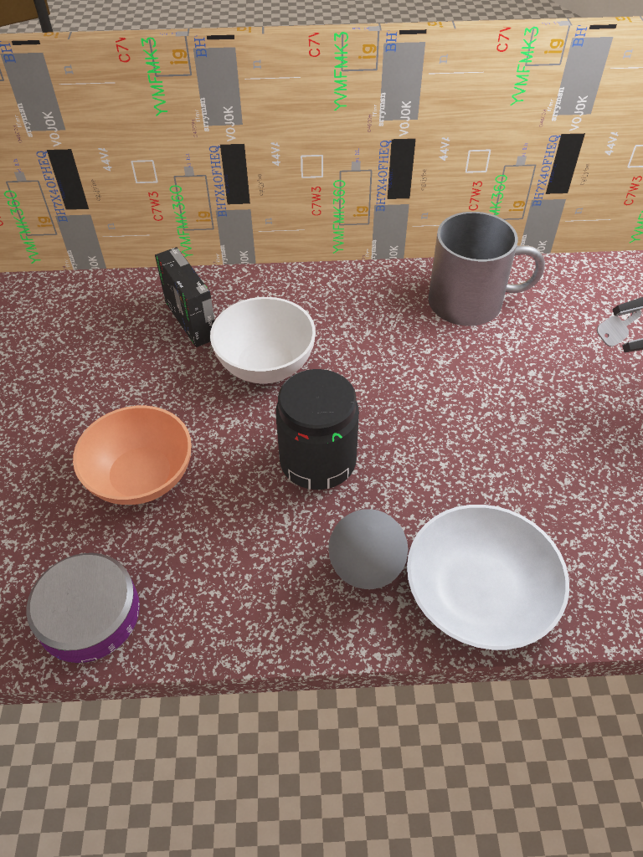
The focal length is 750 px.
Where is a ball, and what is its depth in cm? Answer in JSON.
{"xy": [367, 549], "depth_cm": 59.7}
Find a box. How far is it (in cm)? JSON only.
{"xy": [186, 295], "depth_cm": 77.2}
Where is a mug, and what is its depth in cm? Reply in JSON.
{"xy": [476, 280], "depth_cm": 79.1}
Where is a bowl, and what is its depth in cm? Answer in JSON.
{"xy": [132, 454], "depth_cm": 72.9}
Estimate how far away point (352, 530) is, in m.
0.607
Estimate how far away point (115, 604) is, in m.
0.599
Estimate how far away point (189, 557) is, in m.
0.664
